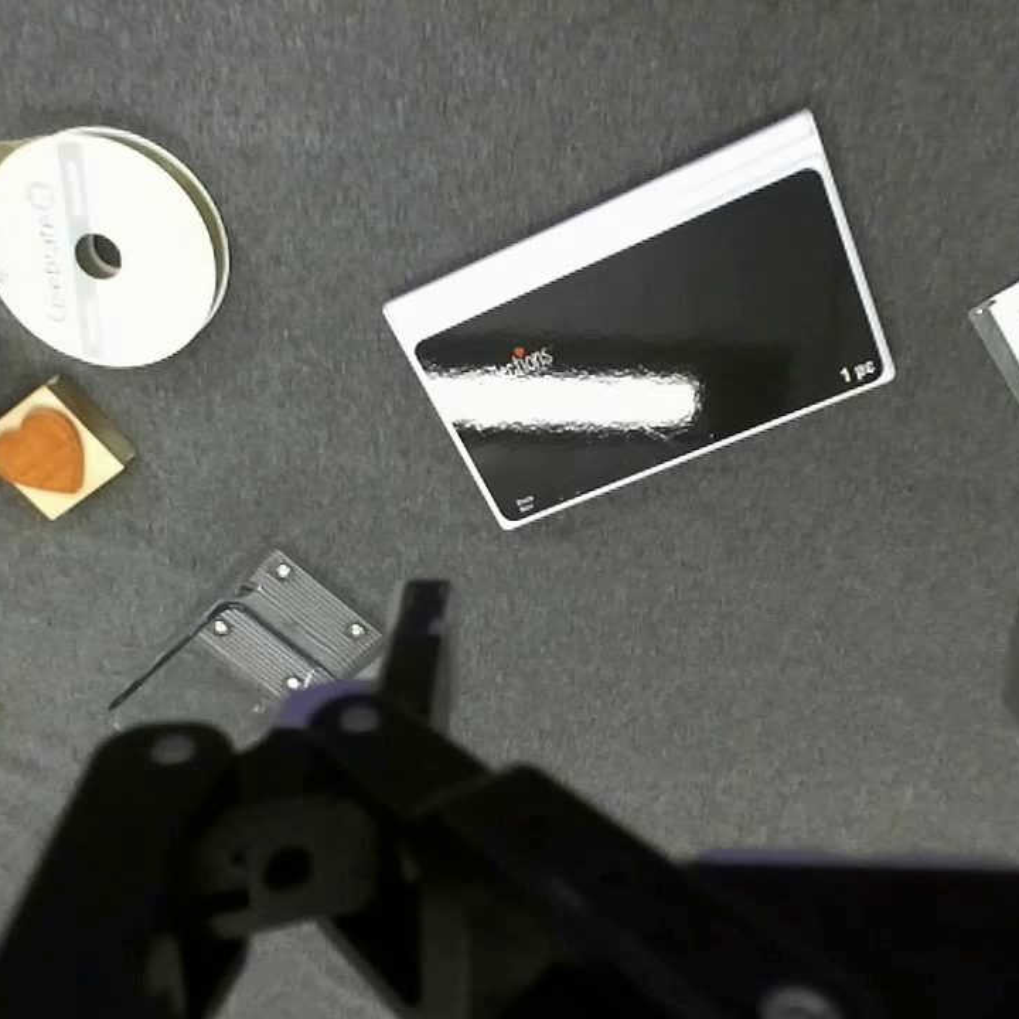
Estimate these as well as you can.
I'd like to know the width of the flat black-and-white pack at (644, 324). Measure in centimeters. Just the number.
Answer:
13
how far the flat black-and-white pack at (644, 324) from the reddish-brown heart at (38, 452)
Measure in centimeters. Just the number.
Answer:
29
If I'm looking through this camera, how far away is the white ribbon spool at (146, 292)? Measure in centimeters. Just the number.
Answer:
45
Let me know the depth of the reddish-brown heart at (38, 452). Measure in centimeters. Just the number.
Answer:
49
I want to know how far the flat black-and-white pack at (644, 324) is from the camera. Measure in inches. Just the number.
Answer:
18
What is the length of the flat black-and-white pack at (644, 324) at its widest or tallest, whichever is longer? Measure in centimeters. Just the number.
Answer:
20
